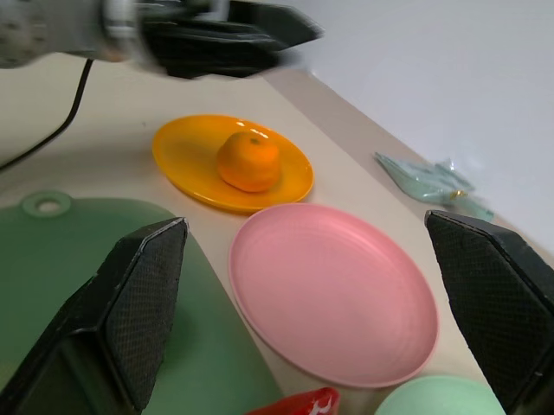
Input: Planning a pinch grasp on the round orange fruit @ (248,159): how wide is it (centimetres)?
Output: 7.4 cm
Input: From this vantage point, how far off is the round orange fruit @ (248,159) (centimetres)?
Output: 37.4 cm
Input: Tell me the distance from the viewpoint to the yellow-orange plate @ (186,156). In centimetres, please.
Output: 41.4 cm
